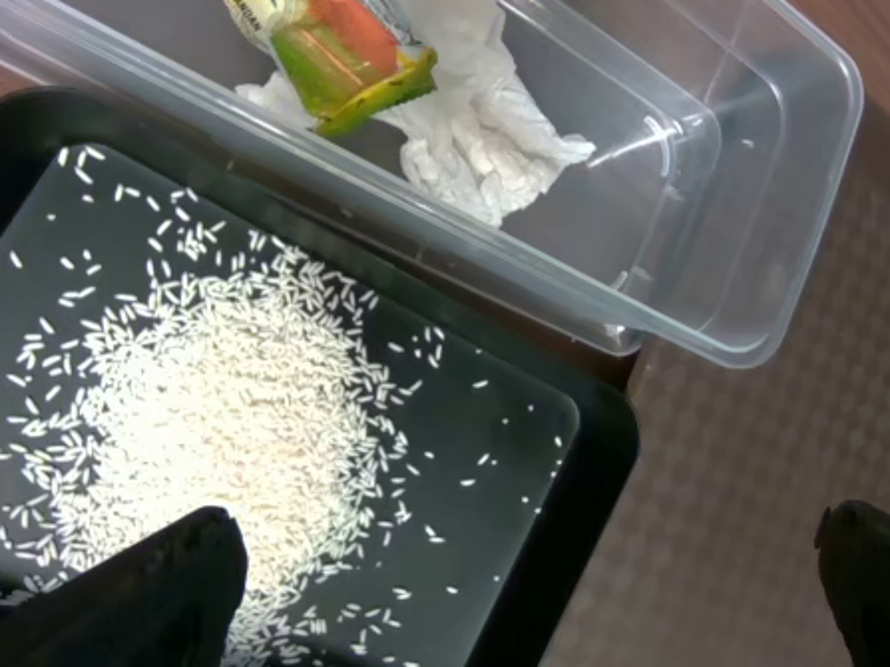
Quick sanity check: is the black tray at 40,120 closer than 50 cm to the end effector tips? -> yes
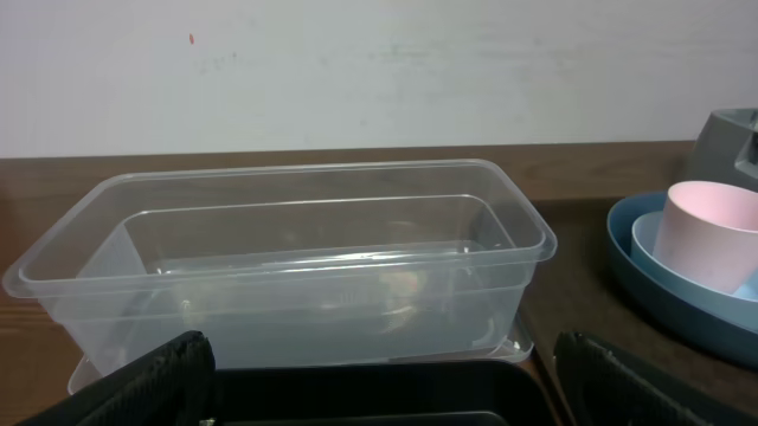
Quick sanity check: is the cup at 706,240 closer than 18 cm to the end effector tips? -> no
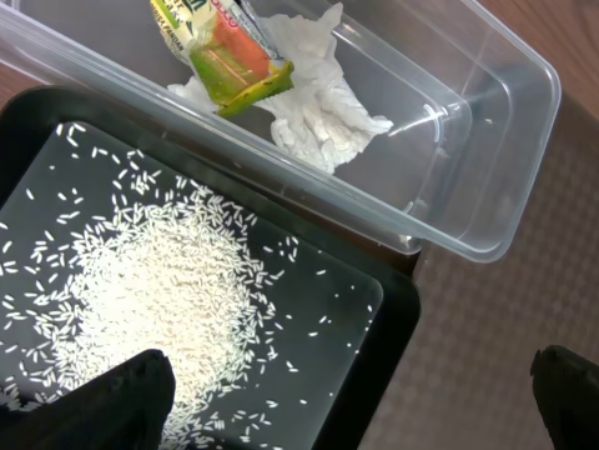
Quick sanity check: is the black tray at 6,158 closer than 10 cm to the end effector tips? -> no
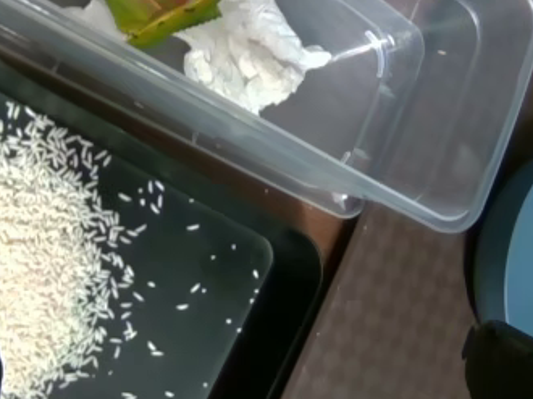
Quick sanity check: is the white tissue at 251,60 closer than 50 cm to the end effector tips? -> yes
